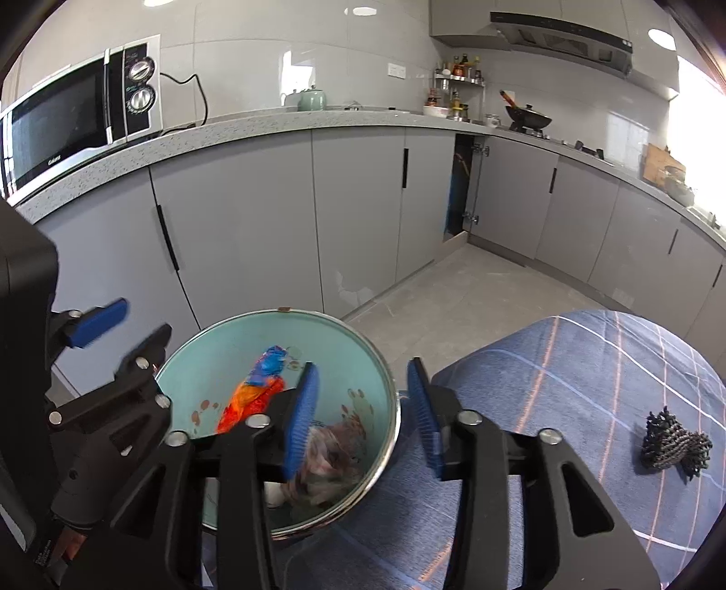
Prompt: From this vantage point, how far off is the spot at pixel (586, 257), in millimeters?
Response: 1220 mm.

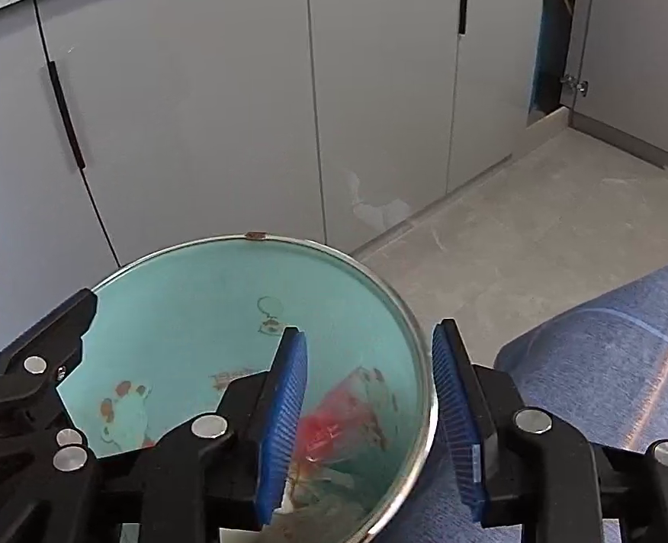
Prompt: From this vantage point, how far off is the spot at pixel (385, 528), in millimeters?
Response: 167 mm.

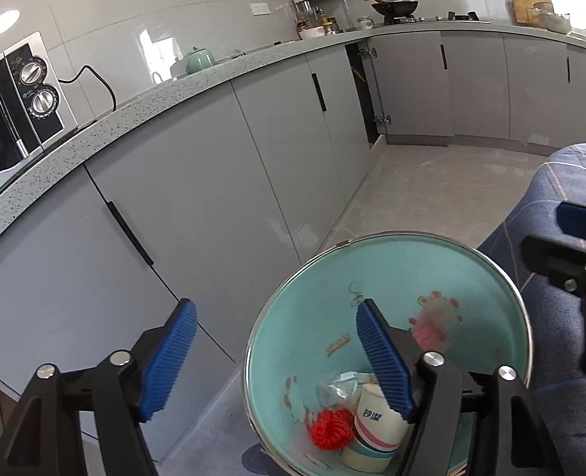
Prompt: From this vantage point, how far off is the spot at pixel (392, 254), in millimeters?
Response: 268 mm.

